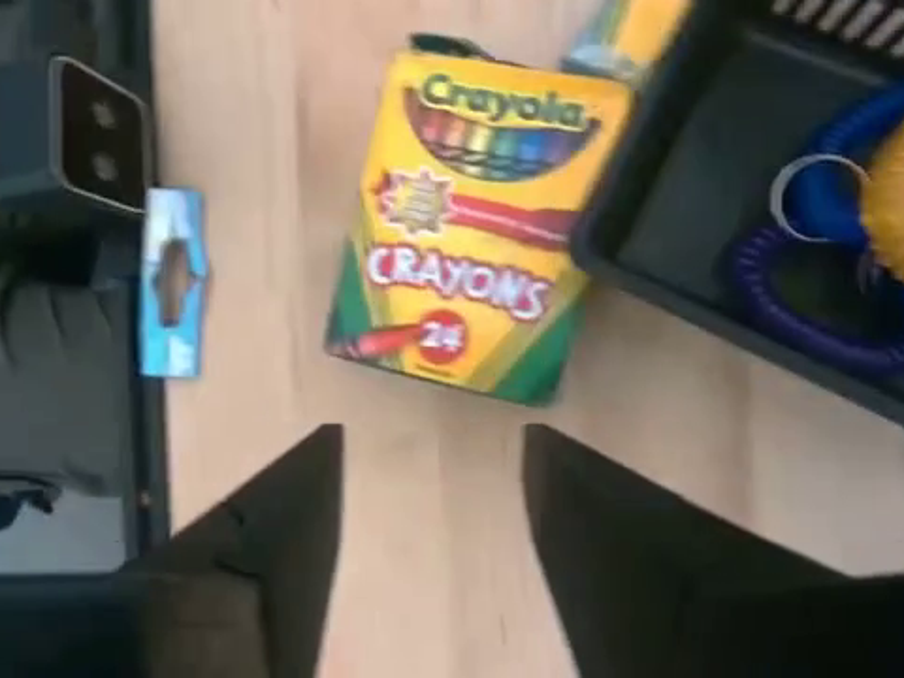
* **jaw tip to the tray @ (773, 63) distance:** 17.0 cm.
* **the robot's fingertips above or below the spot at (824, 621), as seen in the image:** Above.
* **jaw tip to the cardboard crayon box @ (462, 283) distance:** 8.2 cm.
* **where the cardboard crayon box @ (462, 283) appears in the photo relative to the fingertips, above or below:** Above.
